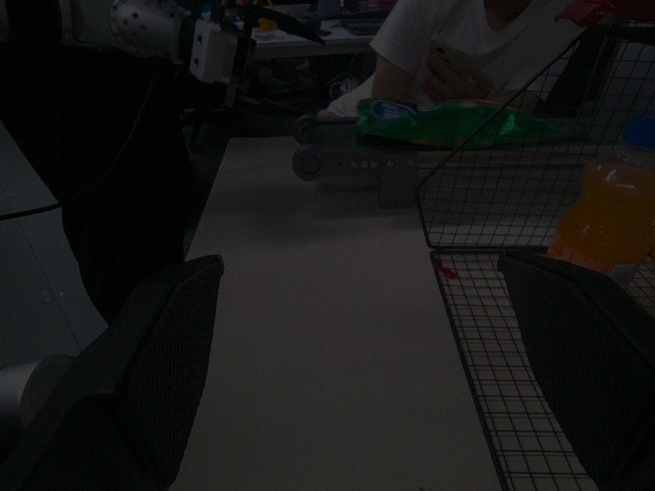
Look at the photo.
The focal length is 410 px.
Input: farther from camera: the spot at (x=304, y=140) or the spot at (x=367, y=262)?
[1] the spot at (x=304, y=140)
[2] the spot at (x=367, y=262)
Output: 1
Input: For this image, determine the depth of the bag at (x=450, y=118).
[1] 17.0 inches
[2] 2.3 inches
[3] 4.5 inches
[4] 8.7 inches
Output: 1
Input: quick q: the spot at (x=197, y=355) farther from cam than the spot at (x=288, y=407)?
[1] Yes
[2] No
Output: 2
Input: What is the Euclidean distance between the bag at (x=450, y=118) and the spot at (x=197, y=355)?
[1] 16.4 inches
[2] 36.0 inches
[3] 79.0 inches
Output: 1
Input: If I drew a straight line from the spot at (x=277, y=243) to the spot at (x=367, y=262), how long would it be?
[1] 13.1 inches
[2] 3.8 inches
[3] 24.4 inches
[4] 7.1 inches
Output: 2
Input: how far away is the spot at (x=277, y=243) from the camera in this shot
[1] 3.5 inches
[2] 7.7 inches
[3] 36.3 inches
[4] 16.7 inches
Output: 4
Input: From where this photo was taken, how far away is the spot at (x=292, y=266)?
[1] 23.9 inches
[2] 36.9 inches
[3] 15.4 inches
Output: 3
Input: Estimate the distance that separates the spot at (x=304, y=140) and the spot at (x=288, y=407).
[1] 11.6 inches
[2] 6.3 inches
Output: 1
